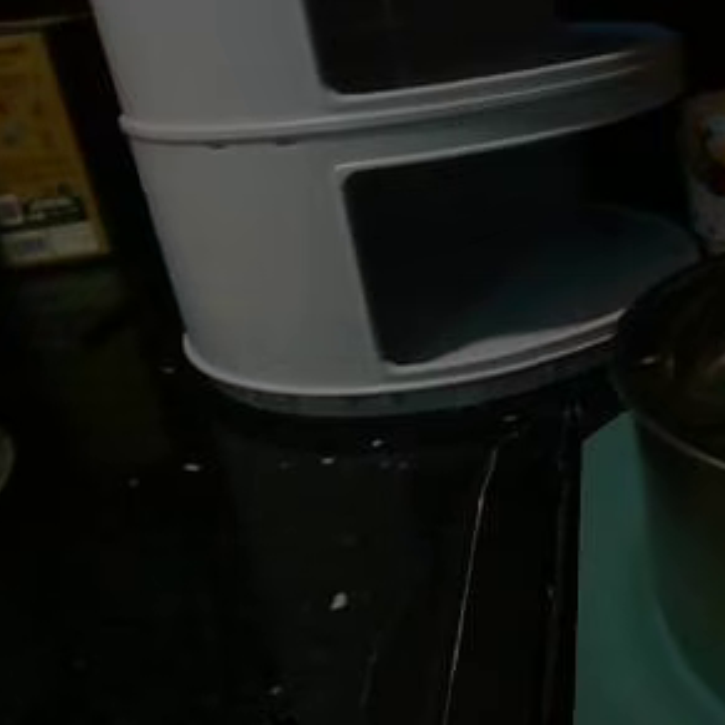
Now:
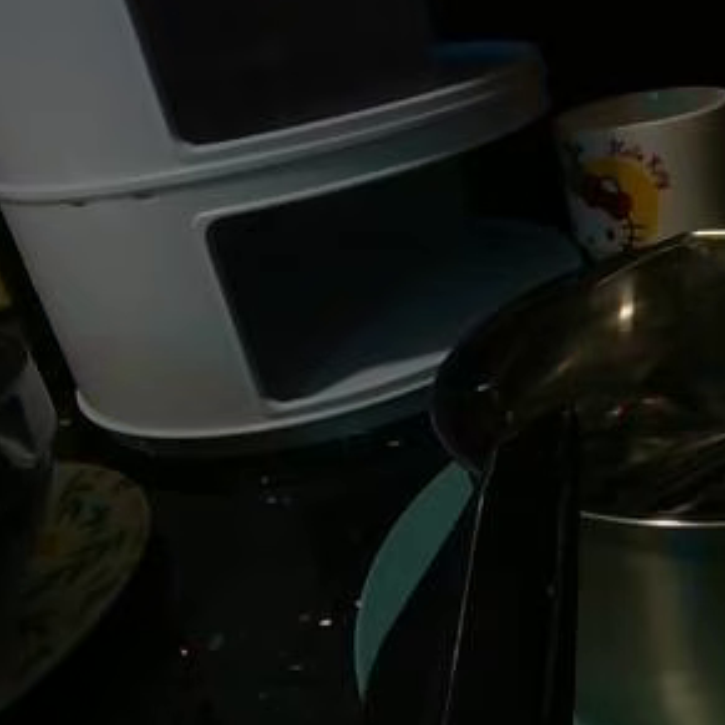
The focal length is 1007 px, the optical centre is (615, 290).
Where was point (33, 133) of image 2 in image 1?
[178, 71]
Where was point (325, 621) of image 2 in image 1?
hidden
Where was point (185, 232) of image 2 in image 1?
[323, 183]
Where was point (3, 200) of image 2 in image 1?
[136, 138]
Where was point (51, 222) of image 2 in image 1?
[184, 164]
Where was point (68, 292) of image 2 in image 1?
[193, 237]
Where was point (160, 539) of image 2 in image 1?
[273, 493]
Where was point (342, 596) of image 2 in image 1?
hidden
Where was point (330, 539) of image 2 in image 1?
[449, 508]
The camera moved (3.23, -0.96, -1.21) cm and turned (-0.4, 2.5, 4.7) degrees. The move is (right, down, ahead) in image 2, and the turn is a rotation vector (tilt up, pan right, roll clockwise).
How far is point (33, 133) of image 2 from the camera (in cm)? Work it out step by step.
In image 1: (178, 71)
Lens distortion: small
With the camera's turn undone = (178, 71) rotated by (0.4, -2.5, -4.7) degrees = (107, 98)
Disparity in x = 107 - 33 = 74 px
Pixels from centre = 107 - 615 = -508 px
Depth = (focal length * move right - pixels from centre * move ahead) / disparity = (1007 * 3.23 - (-508) * (-1.21)) / 74 = (3252.61 - 614.68) / 74 = 2637.93 / 74 = 35.6 cm
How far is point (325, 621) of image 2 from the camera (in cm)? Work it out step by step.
In image 1: hidden, so can't triangulate
Depth by eye ≈ 28.2 cm
